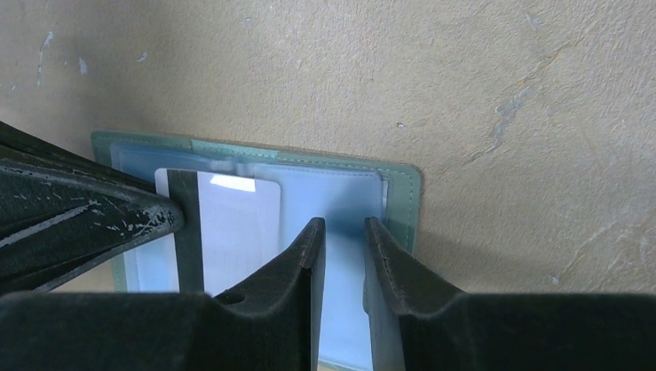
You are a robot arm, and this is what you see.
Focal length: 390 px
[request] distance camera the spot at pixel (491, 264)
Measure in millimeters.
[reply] 143 mm
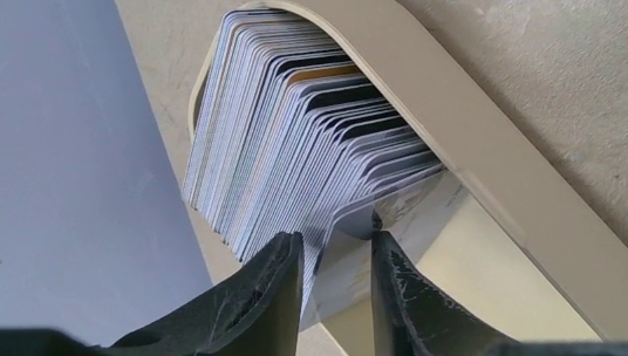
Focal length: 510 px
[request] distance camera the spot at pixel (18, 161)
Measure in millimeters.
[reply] 306 mm
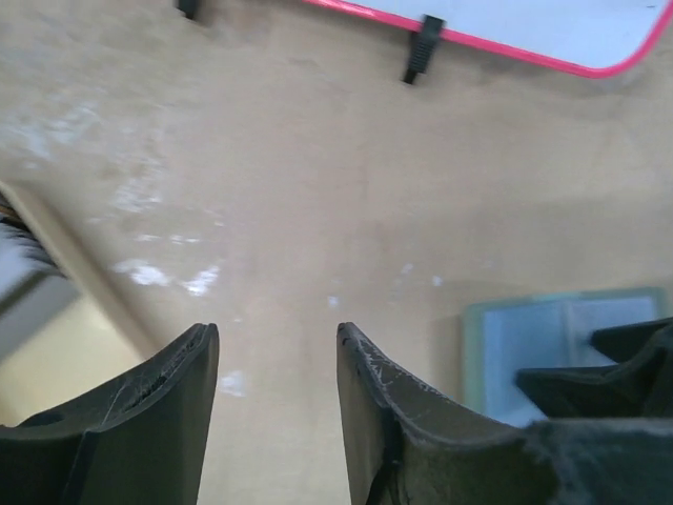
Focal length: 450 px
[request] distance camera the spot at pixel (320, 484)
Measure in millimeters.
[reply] 293 mm
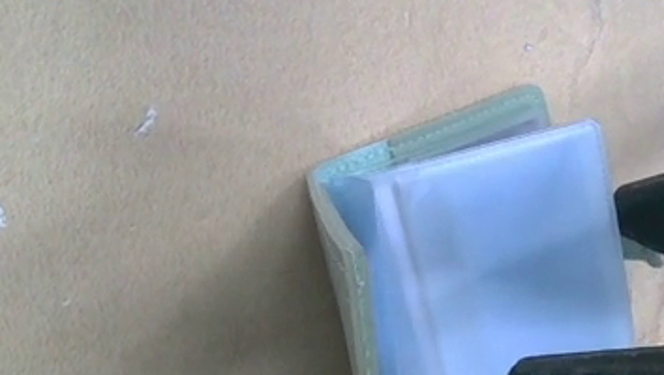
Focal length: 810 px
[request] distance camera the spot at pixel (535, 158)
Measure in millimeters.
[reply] 194 mm
